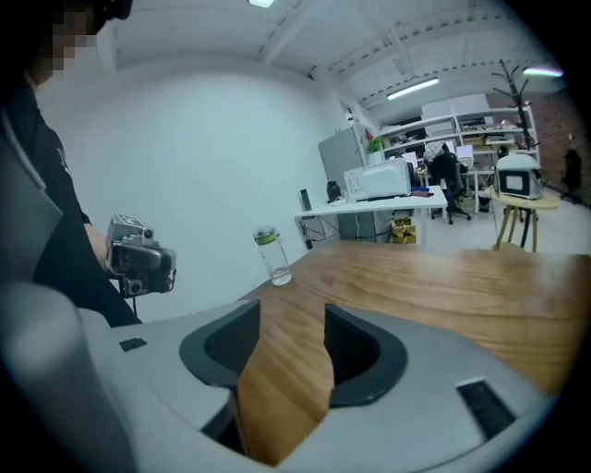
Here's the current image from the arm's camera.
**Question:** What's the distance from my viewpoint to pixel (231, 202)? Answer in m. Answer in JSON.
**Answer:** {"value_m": 1.03}

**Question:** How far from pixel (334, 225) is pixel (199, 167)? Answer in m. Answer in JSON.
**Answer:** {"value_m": 1.51}

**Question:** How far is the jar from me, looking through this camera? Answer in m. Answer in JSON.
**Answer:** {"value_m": 0.37}

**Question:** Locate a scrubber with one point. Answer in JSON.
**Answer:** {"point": null}

